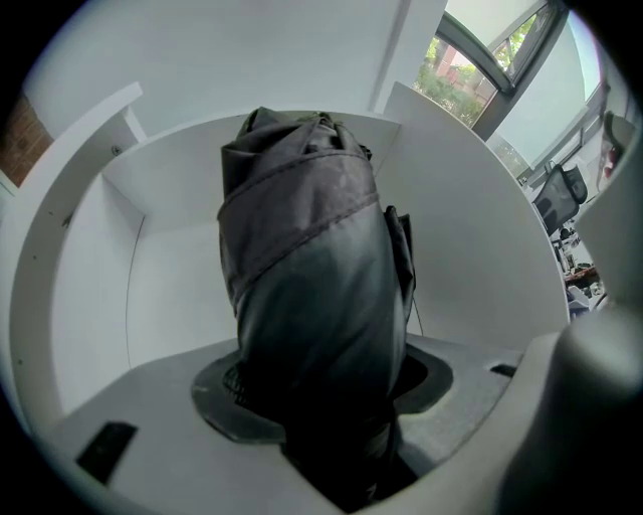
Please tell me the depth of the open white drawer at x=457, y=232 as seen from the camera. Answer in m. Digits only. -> 0.33
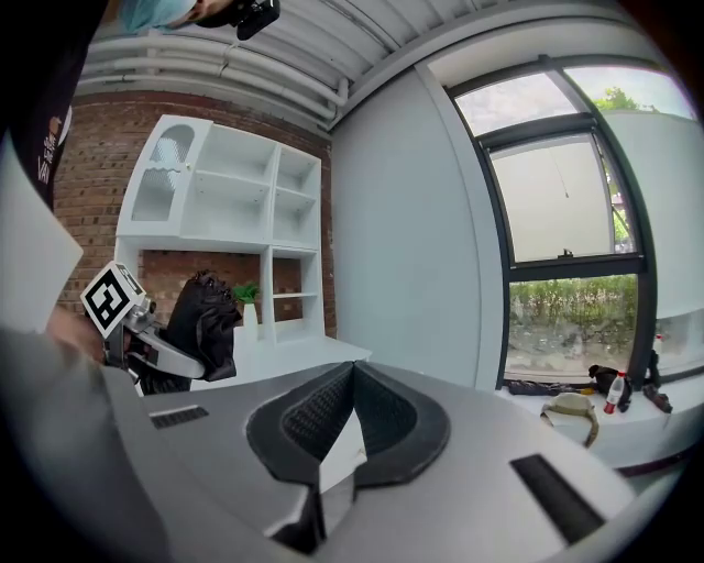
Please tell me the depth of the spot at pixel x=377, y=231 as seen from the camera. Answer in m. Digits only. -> 1.05
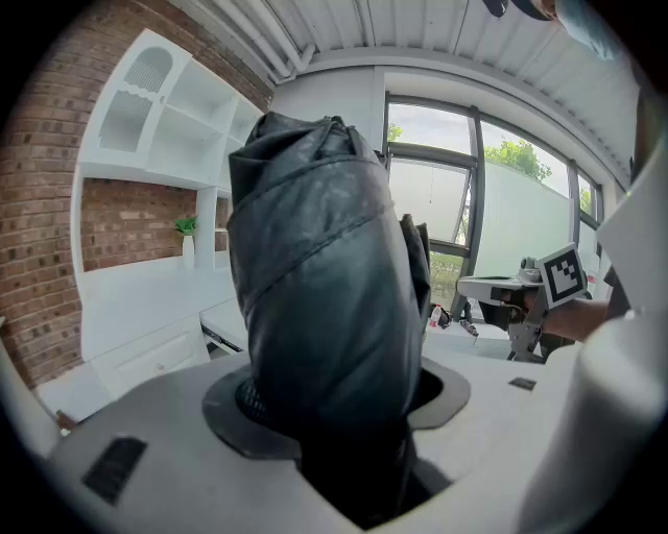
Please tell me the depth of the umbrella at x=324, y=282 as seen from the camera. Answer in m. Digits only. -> 0.05
